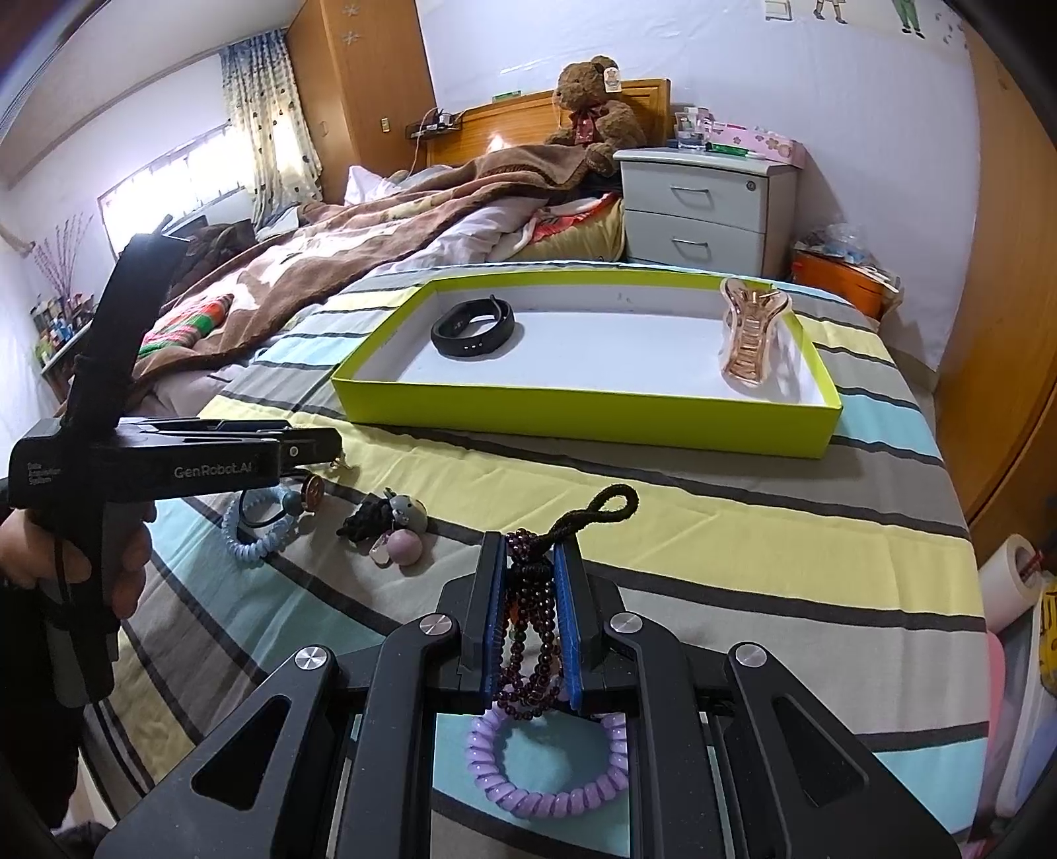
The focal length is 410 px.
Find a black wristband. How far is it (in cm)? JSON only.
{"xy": [446, 332], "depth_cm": 28.4}
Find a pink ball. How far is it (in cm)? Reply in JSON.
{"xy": [405, 547], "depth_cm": 15.9}
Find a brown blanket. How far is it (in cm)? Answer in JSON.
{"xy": [295, 269], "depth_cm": 74.1}
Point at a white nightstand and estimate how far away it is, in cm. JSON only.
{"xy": [695, 210], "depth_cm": 79.5}
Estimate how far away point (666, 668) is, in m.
0.061
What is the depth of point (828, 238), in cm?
84.0
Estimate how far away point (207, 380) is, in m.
0.484
